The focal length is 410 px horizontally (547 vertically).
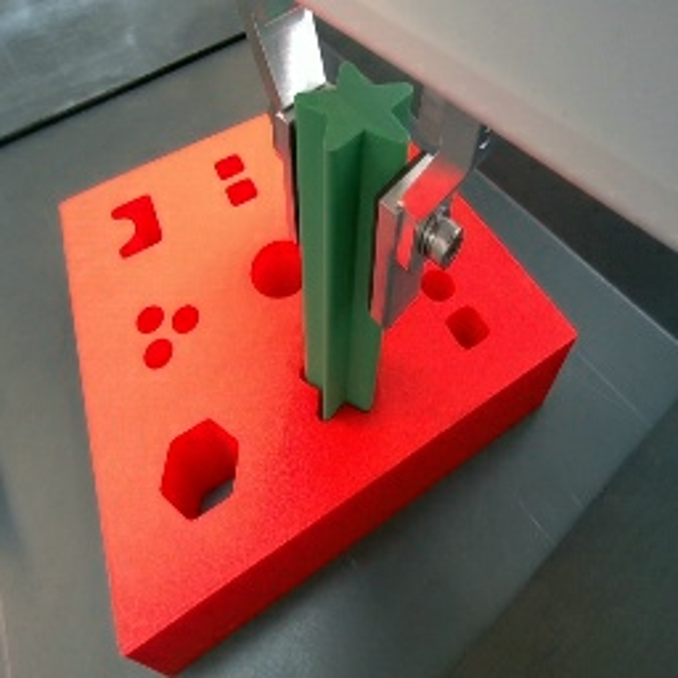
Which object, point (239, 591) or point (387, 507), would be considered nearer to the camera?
point (239, 591)

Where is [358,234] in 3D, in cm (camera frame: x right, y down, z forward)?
(0.9, -2.6, 13.7)

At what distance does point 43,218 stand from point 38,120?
118mm

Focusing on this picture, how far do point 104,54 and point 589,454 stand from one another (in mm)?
511

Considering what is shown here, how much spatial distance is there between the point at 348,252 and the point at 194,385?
0.336 feet

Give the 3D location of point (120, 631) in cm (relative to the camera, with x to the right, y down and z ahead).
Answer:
(-7.9, 8.2, 15.3)

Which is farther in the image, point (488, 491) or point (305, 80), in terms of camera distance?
point (488, 491)

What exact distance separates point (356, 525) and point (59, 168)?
0.373 metres

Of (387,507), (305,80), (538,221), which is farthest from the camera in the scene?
(538,221)

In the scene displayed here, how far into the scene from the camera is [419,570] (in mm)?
206

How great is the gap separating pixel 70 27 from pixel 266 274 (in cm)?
35.3

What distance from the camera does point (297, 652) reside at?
0.192m

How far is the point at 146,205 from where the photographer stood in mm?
274

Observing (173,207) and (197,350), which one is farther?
(173,207)

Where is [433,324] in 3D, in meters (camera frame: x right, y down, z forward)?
(0.052, -0.006, 0.213)

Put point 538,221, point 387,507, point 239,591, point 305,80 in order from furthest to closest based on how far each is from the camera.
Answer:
point 538,221 > point 387,507 > point 239,591 > point 305,80

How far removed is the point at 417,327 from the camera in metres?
0.212

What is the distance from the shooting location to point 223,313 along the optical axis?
0.221 meters

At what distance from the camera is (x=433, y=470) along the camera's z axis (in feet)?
0.687

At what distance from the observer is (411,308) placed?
0.218m

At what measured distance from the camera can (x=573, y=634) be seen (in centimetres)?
16.6

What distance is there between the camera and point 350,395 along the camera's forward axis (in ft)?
0.614

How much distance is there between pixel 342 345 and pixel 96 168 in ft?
1.081
